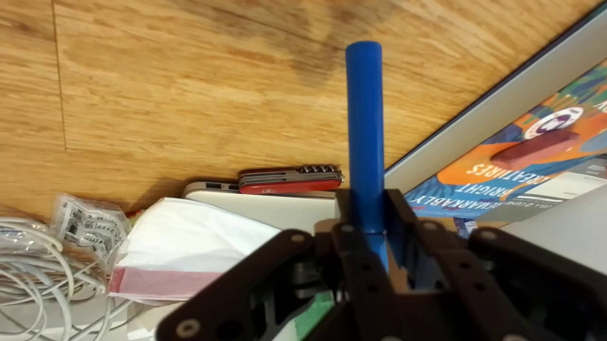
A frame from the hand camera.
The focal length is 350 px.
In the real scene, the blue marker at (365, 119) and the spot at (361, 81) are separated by 0.7 inches, point to point.
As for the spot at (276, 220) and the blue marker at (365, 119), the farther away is the spot at (276, 220).
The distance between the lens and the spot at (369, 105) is 6.2 inches.
